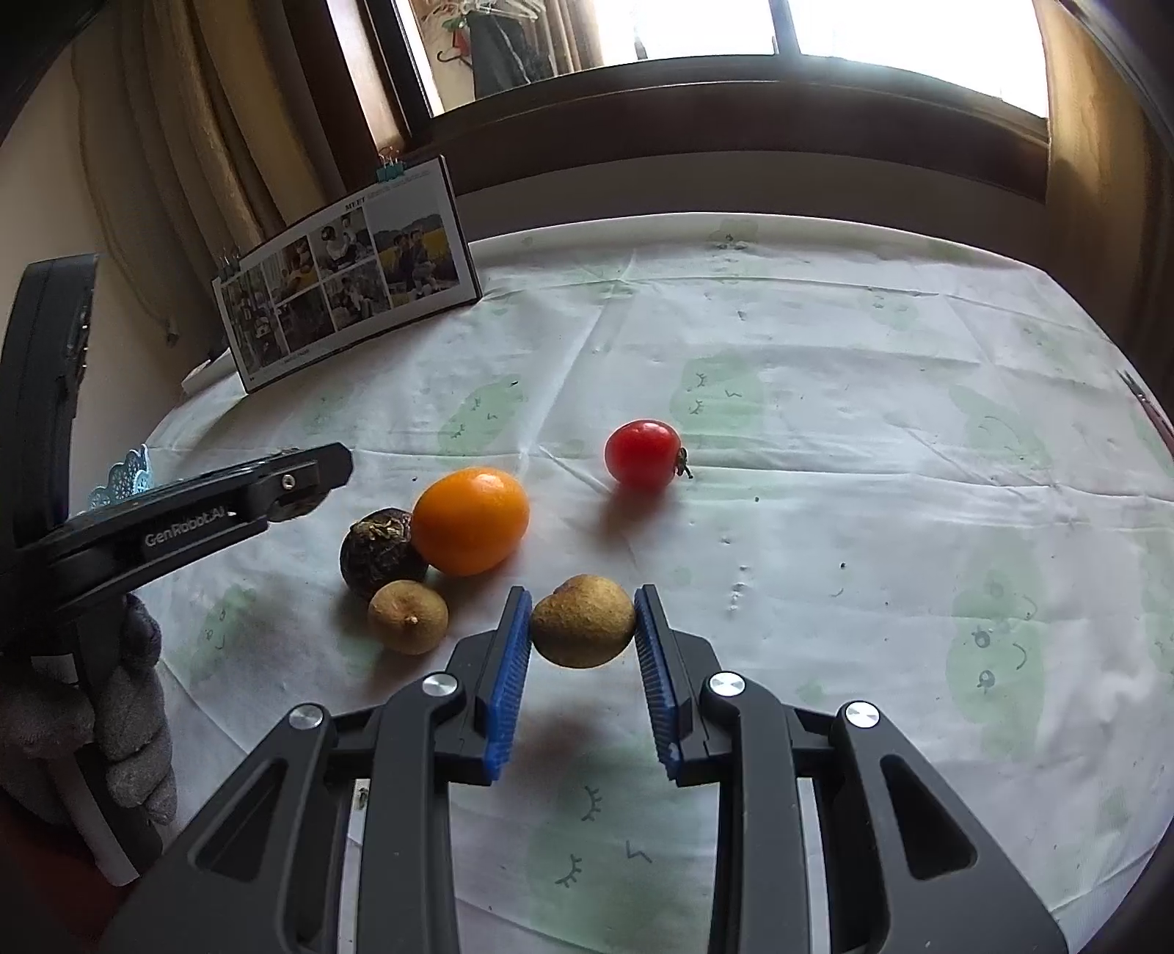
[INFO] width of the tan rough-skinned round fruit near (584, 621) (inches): 1.1
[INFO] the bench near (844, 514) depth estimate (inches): 5.8
